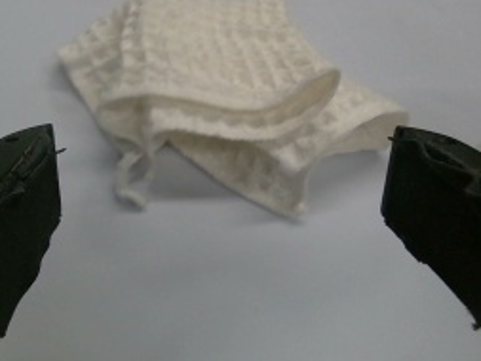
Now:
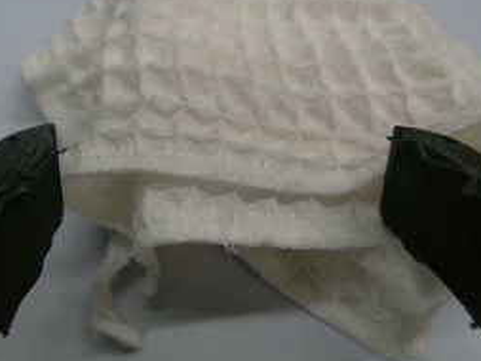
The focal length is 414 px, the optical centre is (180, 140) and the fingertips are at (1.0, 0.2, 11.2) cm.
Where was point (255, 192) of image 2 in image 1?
[211, 112]
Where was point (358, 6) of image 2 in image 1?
[268, 33]
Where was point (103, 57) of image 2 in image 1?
[121, 45]
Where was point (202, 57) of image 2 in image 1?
[179, 48]
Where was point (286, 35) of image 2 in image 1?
[226, 44]
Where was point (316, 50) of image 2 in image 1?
[243, 52]
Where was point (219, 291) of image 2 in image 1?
[189, 185]
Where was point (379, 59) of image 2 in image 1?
[277, 59]
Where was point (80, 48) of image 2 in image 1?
[99, 44]
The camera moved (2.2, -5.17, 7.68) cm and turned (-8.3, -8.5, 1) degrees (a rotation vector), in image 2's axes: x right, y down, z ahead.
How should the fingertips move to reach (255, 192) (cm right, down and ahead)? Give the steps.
Match in image 1: (211, 112)
Lens distortion: small
Corrected for the turn = (211, 112) rotated by (8.3, 8.5, -1) degrees = (274, 48)
Parallax in y = 48 - 192 = -144 px
Pixels from centre = 48 - 140 = -92 px
Depth = (focal length * move down - pixels from centre * move ahead) / parallax = (414 * (-5.17) - (-92) * 7.68) / (-144) = (-2140.38 - (-706.56)) / (-144) = -1433.82 / (-144) = 10.0 cm
Right of the camera = (x - centre x) * depth / focal length = (255 - 180) * 10.0 / 414 = 1.8 cm
Down from the camera = (y - centre y) * depth / focal length = (192 - 140) * 10.0 / 414 = 1.3 cm
From the fingertips = (right, down, depth) - fingertips = (1.8, 1.3, 10.0) - (1.0, 0.2, 11.2) = (0.8, 1.1, -1.2) cm
Between the fingers? yes
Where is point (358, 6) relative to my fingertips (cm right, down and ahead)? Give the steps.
Match in image 1: (268, 33)
Lens distortion: small
Corrected for the turn = (268, 33) rotated by (8.3, 8.5, -1) degrees = (339, -43)
Parallax in y = -43 - 6 = -49 px
Pixels from centre = -43 - 140 = -183 px
Depth = (focal length * move down - pixels from centre * move ahead) / parallax = (414 * (-5.17) - (-183) * 7.68) / (-49) = (-2140.38 - (-1405.44)) / (-49) = -734.94 / (-49) = 15.0 cm
Right of the camera = (x - centre x) * depth / focal length = (358 - 180) * 15.0 / 414 = 6.4 cm
Down from the camera = (y - centre y) * depth / focal length = (6 - 140) * 15.0 / 414 = -4.9 cm
From the fingertips = (right, down, depth) - fingertips = (6.4, -4.9, 15.0) - (1.0, 0.2, 11.2) = (5.4, -5.1, 3.8) cm
Between the fingers? no
